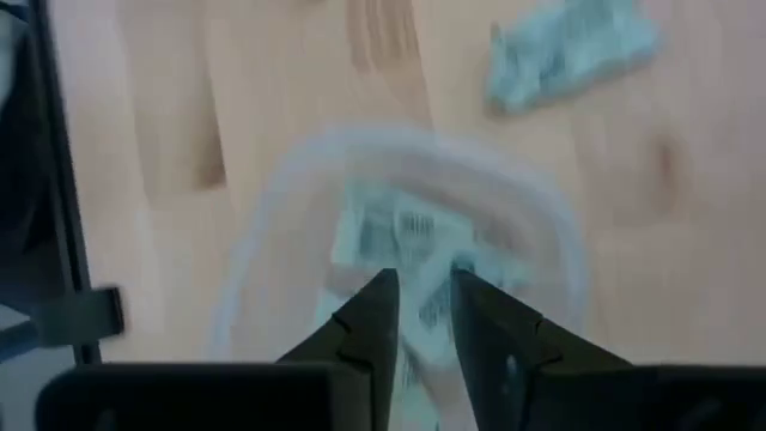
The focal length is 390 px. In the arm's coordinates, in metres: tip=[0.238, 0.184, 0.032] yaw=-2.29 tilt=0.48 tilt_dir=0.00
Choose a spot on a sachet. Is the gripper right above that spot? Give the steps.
Sachet: pixel (426, 322)
Where the gripper would land: (444, 268)
Gap right in the image ≈ -0.007 m
Gap up in the image ≈ -0.021 m
Image right, in the arm's axes = (cos(yaw), sin(yaw)) = (cos(-2.29), sin(-2.29)) = (-0.659, -0.752)
Image up, in the arm's axes = (-sin(yaw), cos(yaw)) = (0.752, -0.659)
Move = gap right * image right + gap up * image up = -0.007 * (-0.659, -0.752) + (-0.021) * (0.752, -0.659) = (-0.011, 0.019) m
Target = tip + move = (0.238, 0.184) + (-0.011, 0.019) = (0.227, 0.203) m
Length of the move = sqrt((-0.011)^2 + 0.019^2) = 0.022 m
Lined up (within 0.02 m)? 0.022 >= 0.02, so no
